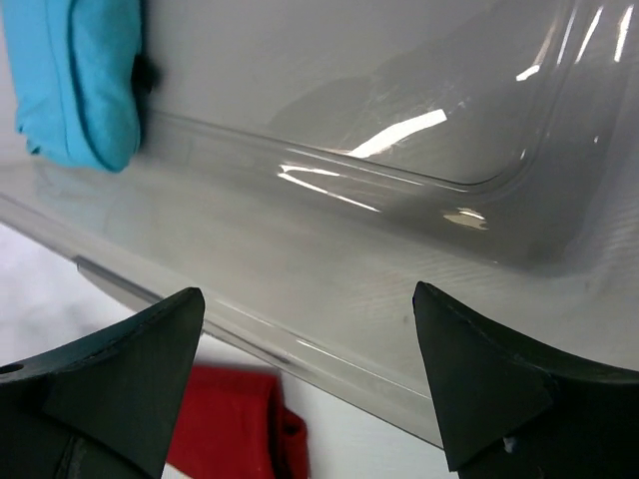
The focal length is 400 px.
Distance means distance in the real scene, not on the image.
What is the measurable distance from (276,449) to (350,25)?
0.878 feet

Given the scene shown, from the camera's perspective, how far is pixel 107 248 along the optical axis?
0.356m

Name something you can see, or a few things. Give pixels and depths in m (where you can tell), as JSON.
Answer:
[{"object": "red t-shirt", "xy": [235, 419], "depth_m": 0.276}, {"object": "clear plastic bin", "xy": [349, 249]}, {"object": "cyan roll", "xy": [80, 81], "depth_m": 0.233}]

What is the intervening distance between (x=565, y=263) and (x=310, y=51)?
0.160 m

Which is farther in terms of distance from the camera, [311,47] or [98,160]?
[98,160]

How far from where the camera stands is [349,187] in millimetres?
216

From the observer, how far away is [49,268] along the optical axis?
429 mm

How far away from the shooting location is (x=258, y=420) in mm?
266

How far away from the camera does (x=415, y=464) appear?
0.254 meters

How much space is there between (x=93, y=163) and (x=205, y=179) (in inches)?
2.86

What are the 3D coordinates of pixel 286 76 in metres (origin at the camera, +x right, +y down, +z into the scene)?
(-0.019, -0.090, 0.214)

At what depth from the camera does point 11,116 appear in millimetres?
362

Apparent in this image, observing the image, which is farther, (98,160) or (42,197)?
(42,197)

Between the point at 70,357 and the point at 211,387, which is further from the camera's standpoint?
the point at 211,387

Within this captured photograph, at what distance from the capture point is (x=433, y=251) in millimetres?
204

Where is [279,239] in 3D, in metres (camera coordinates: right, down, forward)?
(-0.027, -0.002, 0.253)

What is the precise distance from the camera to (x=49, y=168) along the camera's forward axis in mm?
360

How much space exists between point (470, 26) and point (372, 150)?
0.069 meters
